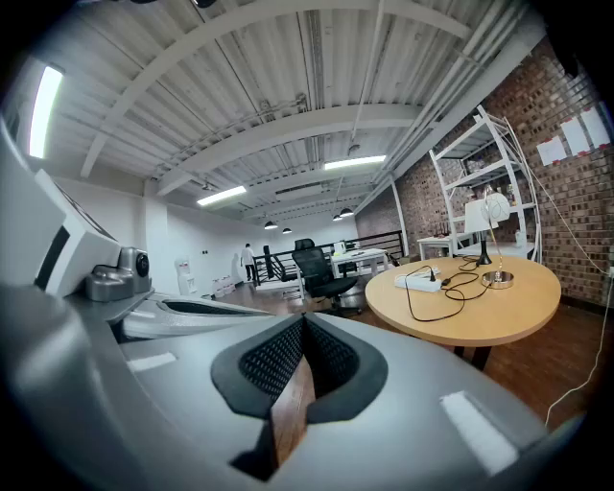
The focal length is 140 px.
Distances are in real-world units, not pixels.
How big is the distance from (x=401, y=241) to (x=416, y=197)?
130.9cm

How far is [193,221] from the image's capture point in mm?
3446

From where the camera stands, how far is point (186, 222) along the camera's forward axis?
3207mm

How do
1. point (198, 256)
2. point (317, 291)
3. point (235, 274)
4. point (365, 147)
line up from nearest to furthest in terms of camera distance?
1. point (317, 291)
2. point (365, 147)
3. point (198, 256)
4. point (235, 274)

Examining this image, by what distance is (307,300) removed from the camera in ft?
9.102

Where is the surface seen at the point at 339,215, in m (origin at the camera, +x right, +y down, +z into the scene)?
(1.198, -0.957, 5.038)

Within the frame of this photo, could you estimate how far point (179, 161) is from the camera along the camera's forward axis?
194.5cm

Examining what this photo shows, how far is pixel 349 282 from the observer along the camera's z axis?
1.690m

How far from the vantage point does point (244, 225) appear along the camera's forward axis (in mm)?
5491

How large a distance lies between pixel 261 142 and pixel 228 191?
1.263m

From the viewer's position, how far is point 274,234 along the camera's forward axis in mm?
5305

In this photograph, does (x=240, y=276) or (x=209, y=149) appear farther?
(x=240, y=276)

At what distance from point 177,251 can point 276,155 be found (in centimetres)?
323.0

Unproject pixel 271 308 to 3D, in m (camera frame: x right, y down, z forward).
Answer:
(-0.680, 1.313, 2.699)

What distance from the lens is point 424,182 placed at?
2399 mm

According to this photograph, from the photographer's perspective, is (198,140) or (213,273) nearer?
(198,140)

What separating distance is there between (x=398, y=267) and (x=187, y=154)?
3.371m

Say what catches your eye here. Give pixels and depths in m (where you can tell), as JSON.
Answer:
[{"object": "strip", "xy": [417, 283], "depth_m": 0.574}, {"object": "lamp", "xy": [484, 216]}]
